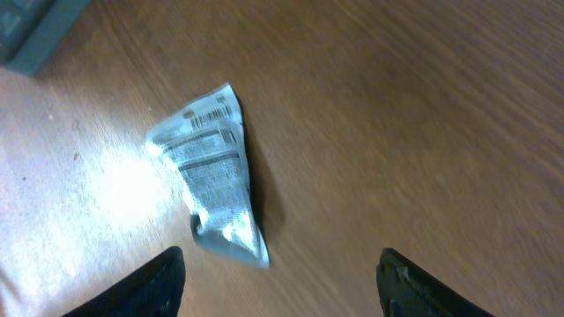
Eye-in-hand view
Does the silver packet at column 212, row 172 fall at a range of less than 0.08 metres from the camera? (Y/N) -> N
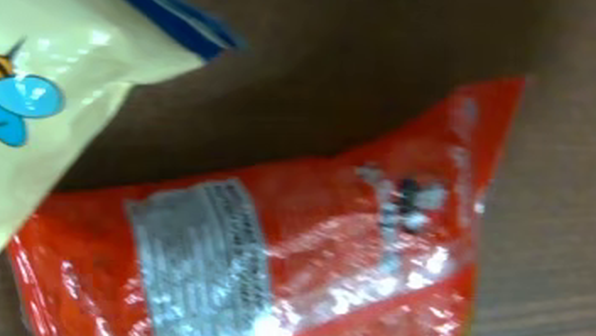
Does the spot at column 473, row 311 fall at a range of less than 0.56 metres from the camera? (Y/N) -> Y
